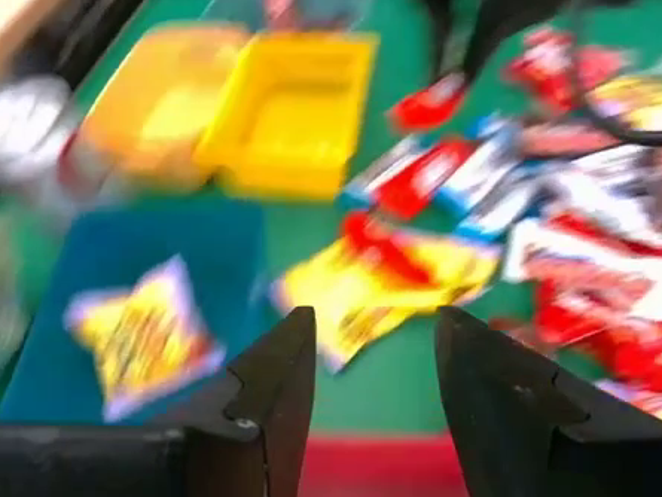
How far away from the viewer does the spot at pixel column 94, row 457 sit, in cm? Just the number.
3.5
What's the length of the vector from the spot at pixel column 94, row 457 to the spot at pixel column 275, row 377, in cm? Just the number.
3.7
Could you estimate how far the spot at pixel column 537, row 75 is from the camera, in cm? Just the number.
44.2
